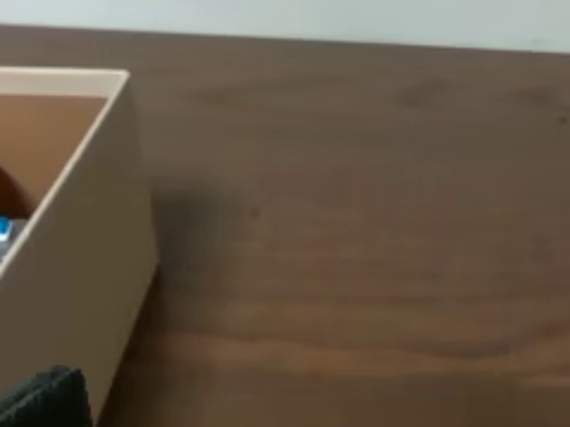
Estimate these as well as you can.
The camera depth at the spot at pixel column 39, row 25 is 639 mm.
Of the spot at pixel column 265, row 180 and the spot at pixel column 22, row 29, the one farther from the camera is the spot at pixel column 22, row 29.
In camera coordinates, the spot at pixel column 67, row 56 has a depth of 592 mm.
Checking the spot at pixel column 44, row 397 against the spot at pixel column 404, row 79, the farther from the camera turns out to be the spot at pixel column 404, row 79.
Along the camera's viewing axis, the spot at pixel column 506, row 72 is 550 mm out.
